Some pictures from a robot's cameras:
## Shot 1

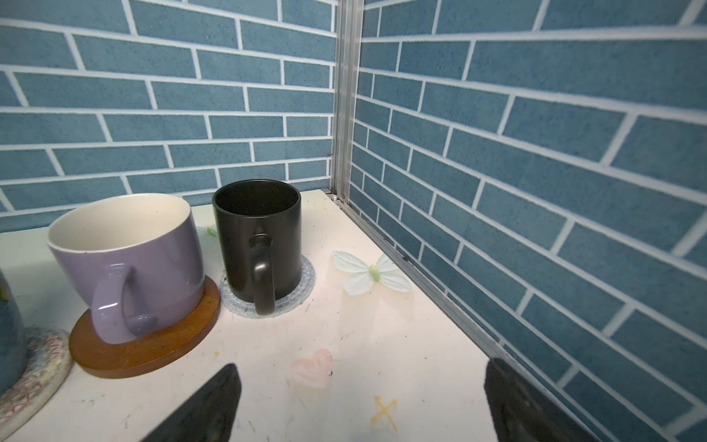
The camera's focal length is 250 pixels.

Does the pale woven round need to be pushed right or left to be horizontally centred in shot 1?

Right

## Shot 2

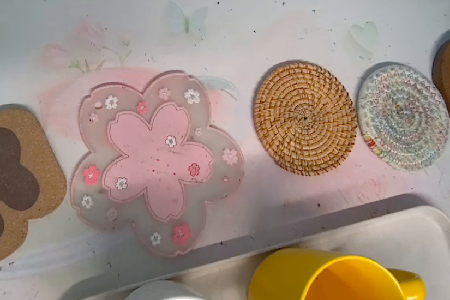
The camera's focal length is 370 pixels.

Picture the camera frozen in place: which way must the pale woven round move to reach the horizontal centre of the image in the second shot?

Left

